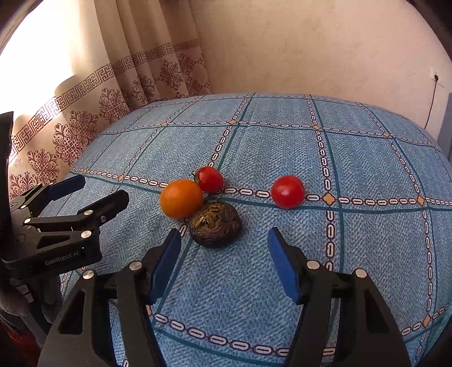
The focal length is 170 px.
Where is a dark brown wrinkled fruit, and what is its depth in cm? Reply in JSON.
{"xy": [215, 224], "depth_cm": 12.5}
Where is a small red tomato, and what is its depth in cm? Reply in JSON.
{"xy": [288, 189], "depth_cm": 13.3}
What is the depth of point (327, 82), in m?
0.698
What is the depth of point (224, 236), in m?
0.123
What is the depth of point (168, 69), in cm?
57.1
